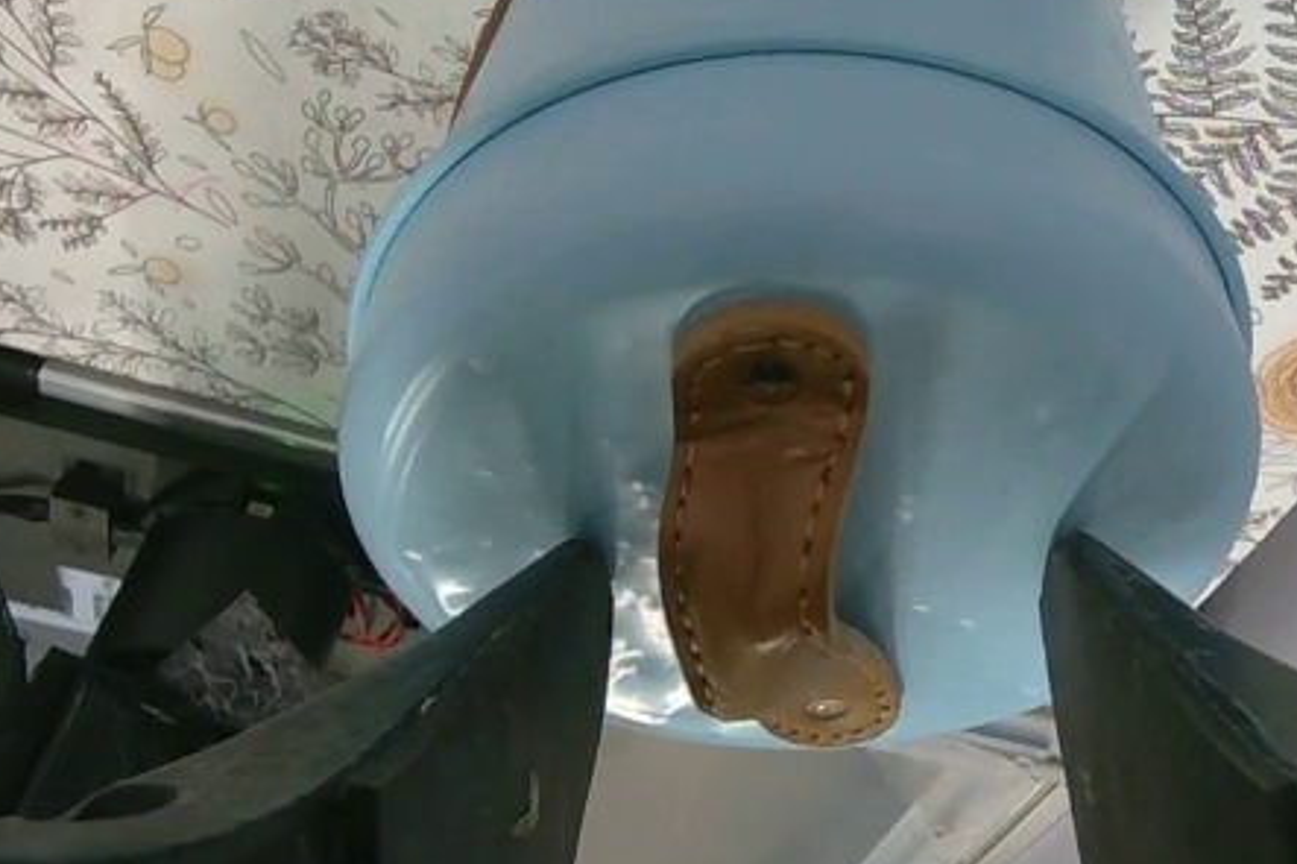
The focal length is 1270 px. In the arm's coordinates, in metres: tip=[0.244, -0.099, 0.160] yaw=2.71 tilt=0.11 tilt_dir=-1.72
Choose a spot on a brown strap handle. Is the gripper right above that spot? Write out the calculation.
Brown strap handle: pixel (765, 499)
Where the gripper would land: (824, 548)
Offset right in the image: about -0.005 m
Offset up in the image: about 0.027 m
Image right, in the arm's axes = (cos(yaw), sin(yaw)) = (cos(2.71), sin(2.71)) = (-0.908, 0.418)
Image up, in the arm's axes = (-sin(yaw), cos(yaw)) = (-0.418, -0.908)
Move = offset right * image right + offset up * image up = -0.005 * (-0.908, 0.418) + 0.027 * (-0.418, -0.908) = (-0.007, -0.027) m
New position = tip + move = (0.244, -0.099) + (-0.007, -0.027) = (0.237, -0.126) m
Distance to move = sqrt((-0.007)^2 + (-0.027)^2) = 0.028 m
Lined up (within 0.02 m)? 0.028 >= 0.02, so no
